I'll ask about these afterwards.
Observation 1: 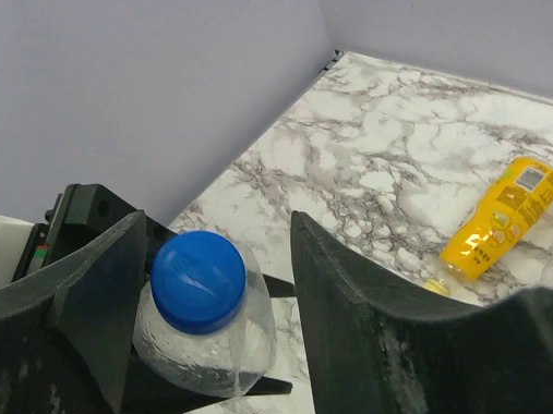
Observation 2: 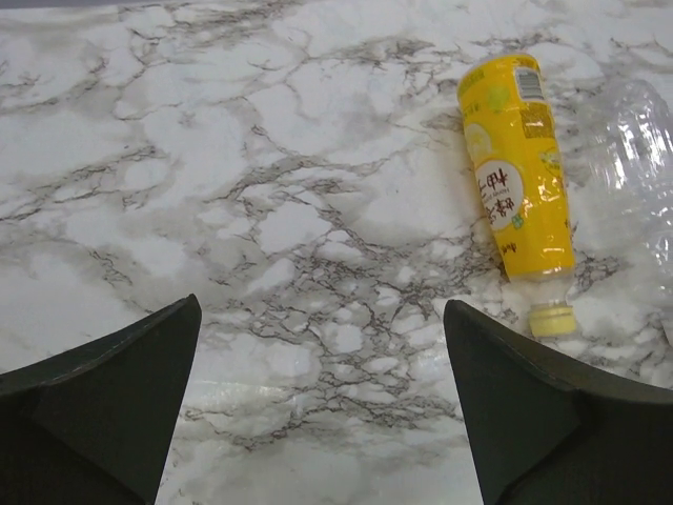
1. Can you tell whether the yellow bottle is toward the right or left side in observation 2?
right
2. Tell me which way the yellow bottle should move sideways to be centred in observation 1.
left
